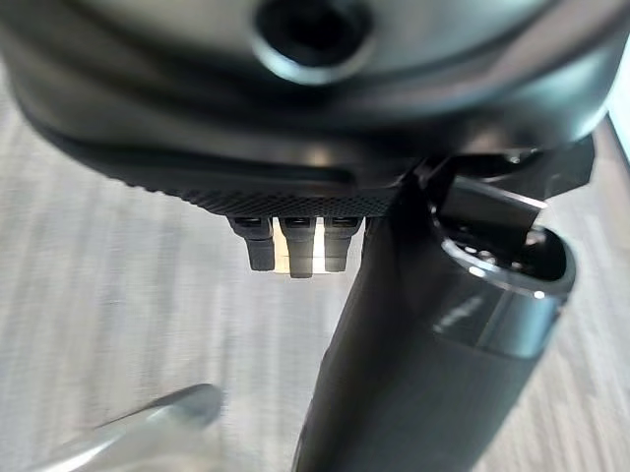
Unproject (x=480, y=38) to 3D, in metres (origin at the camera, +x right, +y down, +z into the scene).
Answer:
(0.021, -0.029, 0.042)

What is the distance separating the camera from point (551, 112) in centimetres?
4.9

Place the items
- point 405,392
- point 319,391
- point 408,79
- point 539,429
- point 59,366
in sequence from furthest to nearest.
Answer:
point 539,429
point 59,366
point 319,391
point 405,392
point 408,79

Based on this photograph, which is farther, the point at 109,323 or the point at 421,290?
the point at 109,323

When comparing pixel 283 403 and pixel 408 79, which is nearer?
pixel 408 79

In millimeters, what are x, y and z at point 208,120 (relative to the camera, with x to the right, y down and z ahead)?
(-21, -22, 52)

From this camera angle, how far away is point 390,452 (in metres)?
0.077

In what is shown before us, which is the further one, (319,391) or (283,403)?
(283,403)

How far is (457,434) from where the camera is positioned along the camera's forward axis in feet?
0.229

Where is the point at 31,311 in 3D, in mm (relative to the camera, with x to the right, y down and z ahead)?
(-482, 103, 479)

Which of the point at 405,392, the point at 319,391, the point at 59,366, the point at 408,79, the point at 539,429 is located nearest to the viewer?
the point at 408,79

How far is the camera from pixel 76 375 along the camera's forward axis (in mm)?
475

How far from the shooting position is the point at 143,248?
543mm

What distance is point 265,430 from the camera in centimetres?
52.5

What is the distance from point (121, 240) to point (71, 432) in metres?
0.310

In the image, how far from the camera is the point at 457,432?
2.73 inches

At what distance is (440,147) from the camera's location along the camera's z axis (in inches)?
2.13

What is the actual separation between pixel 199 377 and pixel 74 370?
0.190 metres

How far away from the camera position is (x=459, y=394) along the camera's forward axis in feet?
0.210

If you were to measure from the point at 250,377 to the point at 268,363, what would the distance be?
37 mm

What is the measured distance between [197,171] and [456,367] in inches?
2.61

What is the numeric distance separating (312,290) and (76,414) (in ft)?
1.388
